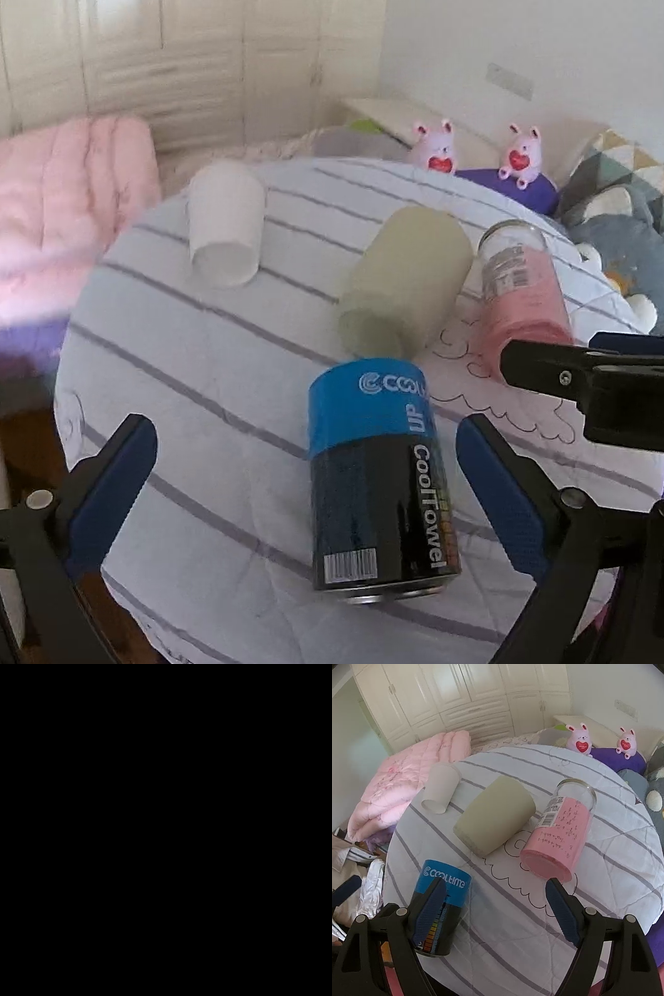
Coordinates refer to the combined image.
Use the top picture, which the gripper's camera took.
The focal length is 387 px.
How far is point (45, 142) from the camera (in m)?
0.986
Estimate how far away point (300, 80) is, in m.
1.803
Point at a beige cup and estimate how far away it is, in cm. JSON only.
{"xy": [402, 289], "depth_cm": 22.9}
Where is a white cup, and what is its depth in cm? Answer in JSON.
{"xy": [223, 228], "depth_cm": 27.6}
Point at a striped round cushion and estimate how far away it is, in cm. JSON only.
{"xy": [200, 373], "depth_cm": 24.3}
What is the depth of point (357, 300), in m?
0.232
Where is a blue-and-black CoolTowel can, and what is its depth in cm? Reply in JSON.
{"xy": [379, 480], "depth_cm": 14.2}
